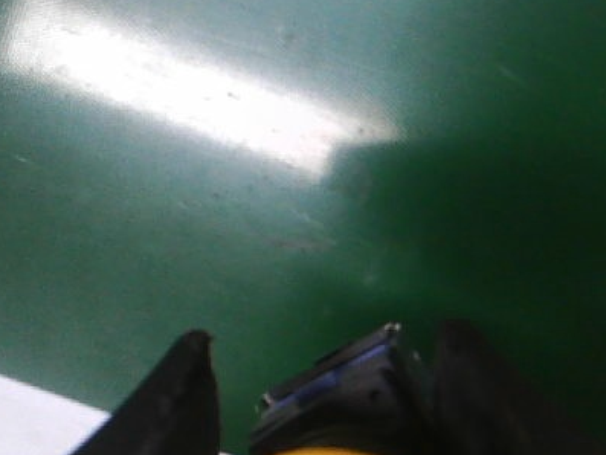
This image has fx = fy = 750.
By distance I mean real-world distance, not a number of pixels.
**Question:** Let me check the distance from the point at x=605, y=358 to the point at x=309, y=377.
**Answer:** 9.6 cm

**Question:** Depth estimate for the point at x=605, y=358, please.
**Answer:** 18.8 cm

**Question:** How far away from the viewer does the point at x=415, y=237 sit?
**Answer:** 19.1 cm

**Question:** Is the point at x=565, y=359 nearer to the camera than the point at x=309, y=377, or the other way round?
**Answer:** the point at x=309, y=377

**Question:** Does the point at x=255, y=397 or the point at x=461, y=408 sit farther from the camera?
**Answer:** the point at x=255, y=397

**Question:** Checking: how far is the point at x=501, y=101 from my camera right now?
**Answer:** 18.5 cm

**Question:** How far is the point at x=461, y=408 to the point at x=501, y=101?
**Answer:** 10.5 cm

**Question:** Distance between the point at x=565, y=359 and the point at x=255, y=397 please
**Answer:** 8.0 cm

